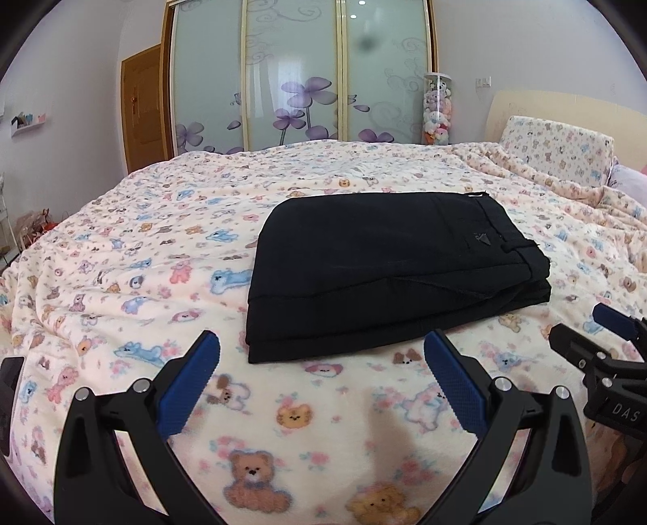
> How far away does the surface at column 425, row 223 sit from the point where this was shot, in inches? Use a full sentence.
The z-distance from the camera to the surface at column 425, row 223 is 10.8 in.
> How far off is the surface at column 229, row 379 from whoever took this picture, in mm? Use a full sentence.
The surface at column 229, row 379 lies at roughly 148 mm from the camera.
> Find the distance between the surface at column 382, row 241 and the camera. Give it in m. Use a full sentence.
From the viewpoint of this photo, the surface at column 382, row 241 is 0.247 m away.
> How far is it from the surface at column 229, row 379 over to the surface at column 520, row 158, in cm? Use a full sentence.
Measured in 3D, the distance from the surface at column 229, row 379 to the surface at column 520, row 158 is 135.0 cm.
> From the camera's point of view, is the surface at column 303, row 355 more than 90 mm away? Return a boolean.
True
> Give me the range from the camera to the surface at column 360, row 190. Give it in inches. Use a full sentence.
The distance from the camera to the surface at column 360, row 190 is 18.5 in.
